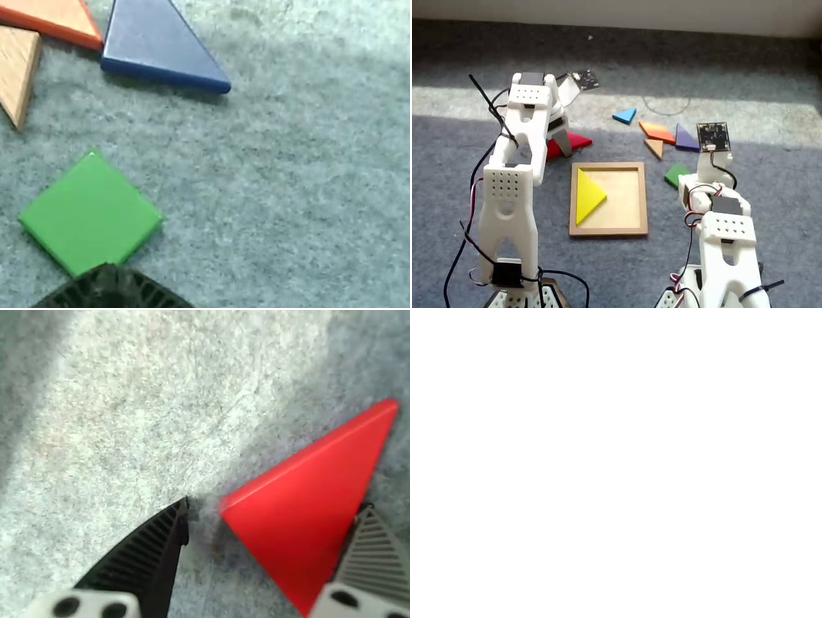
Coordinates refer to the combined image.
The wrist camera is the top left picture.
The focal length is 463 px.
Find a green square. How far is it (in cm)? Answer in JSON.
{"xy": [90, 212], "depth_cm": 15.7}
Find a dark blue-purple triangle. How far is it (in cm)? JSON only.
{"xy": [152, 35], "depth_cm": 16.8}
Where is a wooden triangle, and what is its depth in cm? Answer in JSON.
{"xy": [4, 56], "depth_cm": 16.4}
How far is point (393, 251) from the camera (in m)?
0.17
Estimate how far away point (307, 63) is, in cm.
18.1
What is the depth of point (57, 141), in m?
0.17
